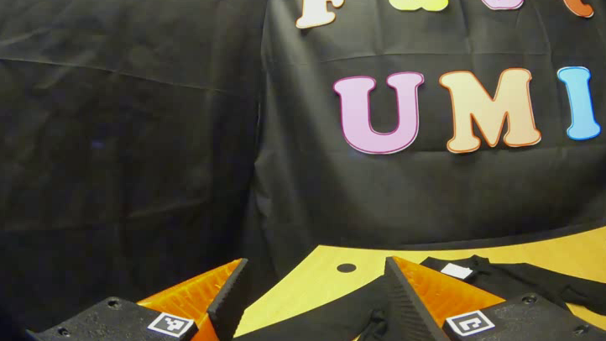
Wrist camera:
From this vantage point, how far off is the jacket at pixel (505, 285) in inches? about 16.3 inches
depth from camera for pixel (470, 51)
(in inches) about 26.0 inches
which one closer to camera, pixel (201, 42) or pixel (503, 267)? pixel (503, 267)
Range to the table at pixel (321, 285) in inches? about 22.6 inches
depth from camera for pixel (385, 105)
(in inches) about 31.8 inches
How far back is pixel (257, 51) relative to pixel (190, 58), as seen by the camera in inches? about 11.9 inches
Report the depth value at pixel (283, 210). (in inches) about 39.8 inches
